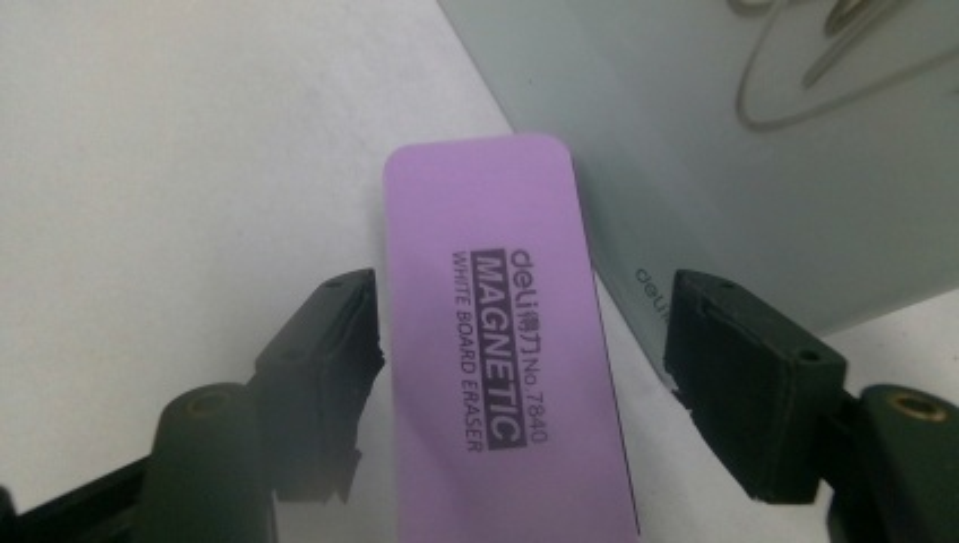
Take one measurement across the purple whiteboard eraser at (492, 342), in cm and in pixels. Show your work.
True size ≈ 4.8 cm
Opposite edges: (391, 346), (601, 338)
Size in pixels = √((601 - 391)² + (346 - 338)²) = 210 px
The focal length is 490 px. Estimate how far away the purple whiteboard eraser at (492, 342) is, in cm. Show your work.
Depth = focal length × true size / size in pixels = 490 × 4.8 / 210 = 11.2 cm
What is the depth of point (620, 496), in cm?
10.3
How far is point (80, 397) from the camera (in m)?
0.136
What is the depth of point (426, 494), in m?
0.103
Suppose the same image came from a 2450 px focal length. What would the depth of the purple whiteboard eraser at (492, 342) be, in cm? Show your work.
Depth = focal length × true size / size in pixels = 2450 × 4.8 / 210 = 56.0 cm
